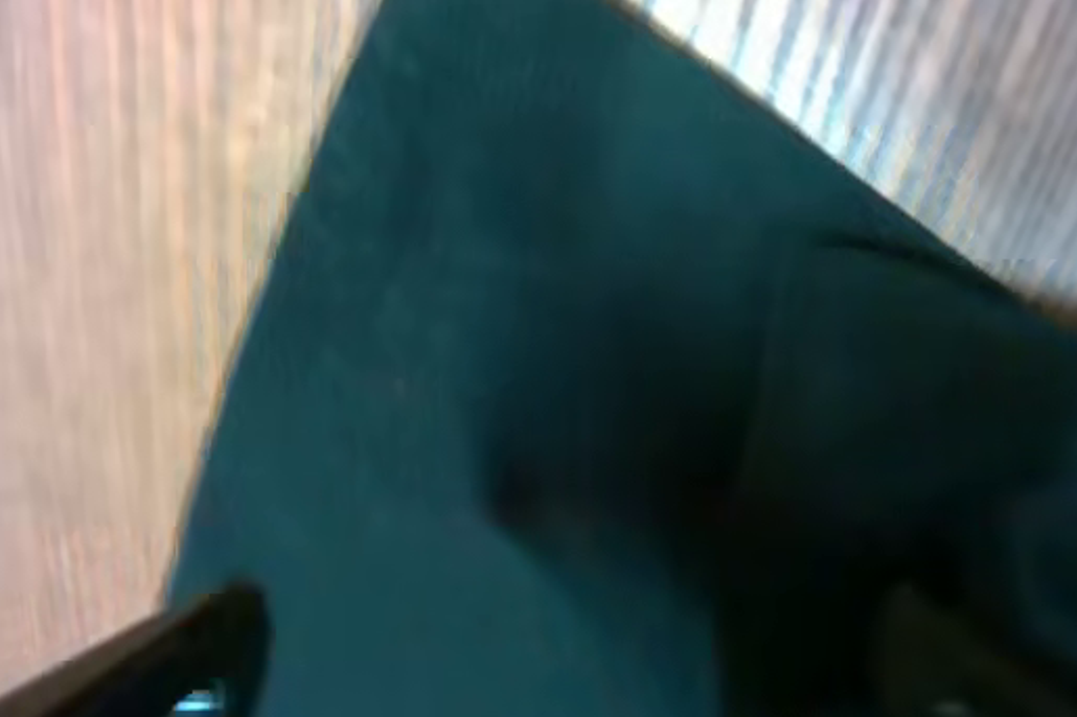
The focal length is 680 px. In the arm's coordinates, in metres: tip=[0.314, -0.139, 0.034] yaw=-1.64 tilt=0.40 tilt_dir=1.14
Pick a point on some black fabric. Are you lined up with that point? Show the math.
Black fabric: at (645, 406)
Spot straight below the gripper: (651, 486)
Error right in the image: about -0.002 m
Error up in the image: about 0.016 m
Image right, in the arm's axes = (cos(yaw), sin(yaw)) = (cos(-1.64), sin(-1.64)) = (-0.069, -0.998)
Image up, in the arm's axes = (-sin(yaw), cos(yaw)) = (0.998, -0.069)
Move = error right * image right + error up * image up = -0.002 * (-0.069, -0.998) + 0.016 * (0.998, -0.069) = (0.016, 0.001) m
New position = tip + move = (0.314, -0.139) + (0.016, 0.001) = (0.330, -0.138) m
Length of the move = sqrt(0.016^2 + 0.001^2) = 0.016 m
Lined up (within 0.02 m)? 0.016 < 0.02, so yes
